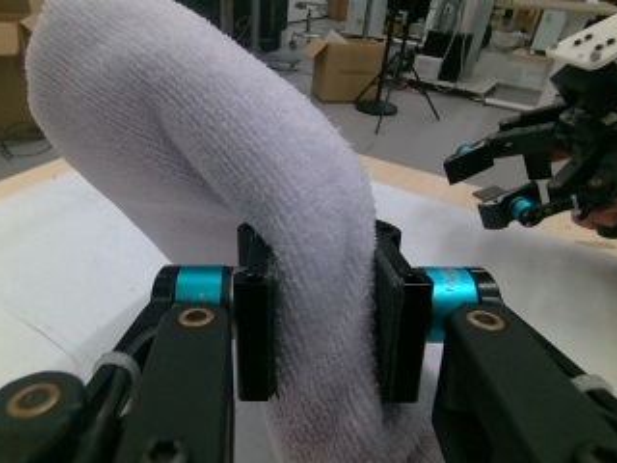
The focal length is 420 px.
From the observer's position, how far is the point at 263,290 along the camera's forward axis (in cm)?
7.7

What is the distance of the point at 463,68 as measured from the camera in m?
3.165

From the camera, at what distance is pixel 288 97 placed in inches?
3.76

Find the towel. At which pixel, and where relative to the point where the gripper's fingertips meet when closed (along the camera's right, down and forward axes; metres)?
[251, 182], offset (-0.012, -0.018, -0.027)

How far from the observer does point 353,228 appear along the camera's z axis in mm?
93

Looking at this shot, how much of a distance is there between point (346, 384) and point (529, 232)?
38.1cm

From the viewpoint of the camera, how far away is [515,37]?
4.192 meters

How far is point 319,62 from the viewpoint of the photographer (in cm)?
271.7

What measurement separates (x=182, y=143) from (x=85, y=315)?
221 mm

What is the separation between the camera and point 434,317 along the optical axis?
8.3cm

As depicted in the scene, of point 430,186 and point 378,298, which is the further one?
point 430,186

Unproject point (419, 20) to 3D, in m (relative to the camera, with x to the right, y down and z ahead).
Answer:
(0.822, -1.581, 3.194)

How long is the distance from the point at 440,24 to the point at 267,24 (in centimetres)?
139.0

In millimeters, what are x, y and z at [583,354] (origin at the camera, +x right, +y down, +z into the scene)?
(177, 80, 285)

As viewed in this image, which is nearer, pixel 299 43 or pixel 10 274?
pixel 10 274

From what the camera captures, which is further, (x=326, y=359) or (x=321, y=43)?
(x=321, y=43)

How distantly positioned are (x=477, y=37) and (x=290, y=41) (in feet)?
5.268

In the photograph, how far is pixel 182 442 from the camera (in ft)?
0.153
